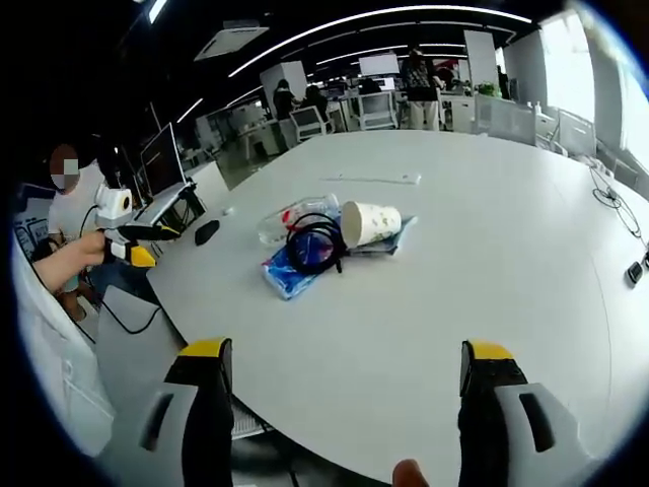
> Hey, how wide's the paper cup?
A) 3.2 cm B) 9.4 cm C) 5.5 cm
C
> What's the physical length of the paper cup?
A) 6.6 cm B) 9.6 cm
B
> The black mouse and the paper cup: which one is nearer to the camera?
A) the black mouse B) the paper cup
B
